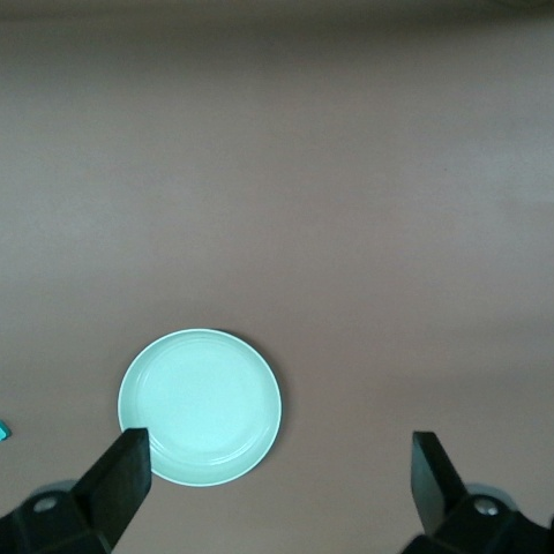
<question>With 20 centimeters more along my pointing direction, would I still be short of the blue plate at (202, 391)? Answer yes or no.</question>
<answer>Yes.</answer>
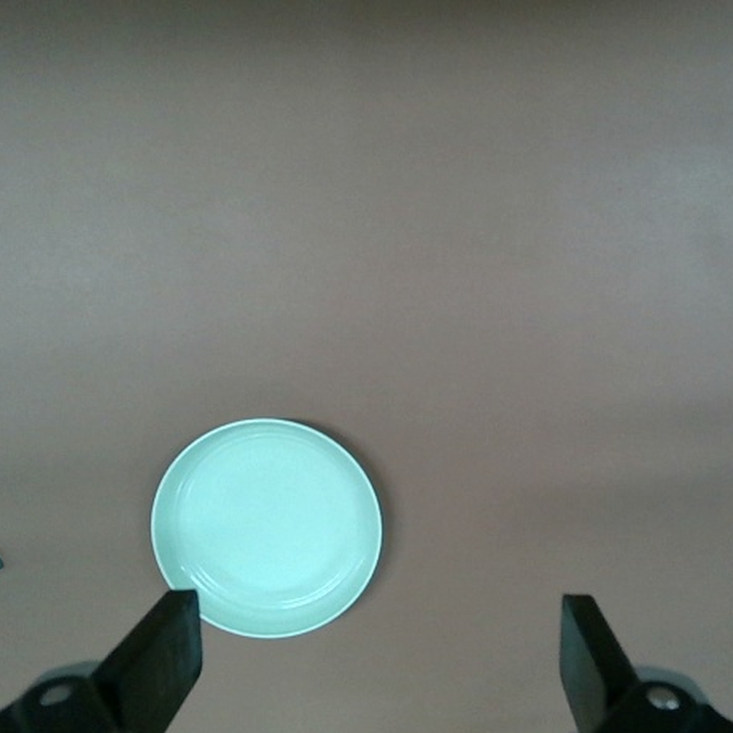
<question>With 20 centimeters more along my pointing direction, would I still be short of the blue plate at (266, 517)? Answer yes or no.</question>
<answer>Yes.</answer>
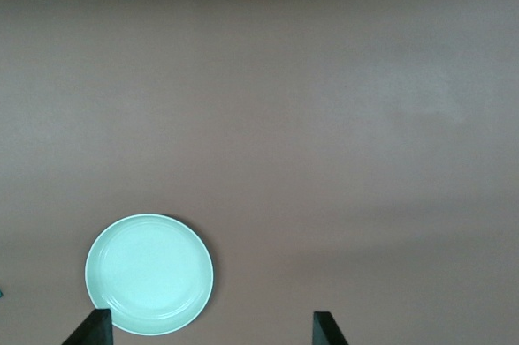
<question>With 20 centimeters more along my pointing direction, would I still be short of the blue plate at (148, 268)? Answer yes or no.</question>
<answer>Yes.</answer>
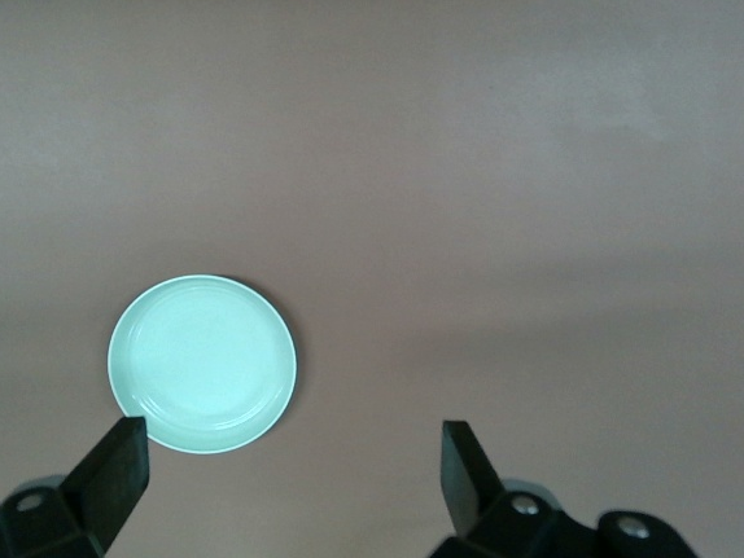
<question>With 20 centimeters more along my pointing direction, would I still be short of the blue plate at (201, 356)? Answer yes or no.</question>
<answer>Yes.</answer>
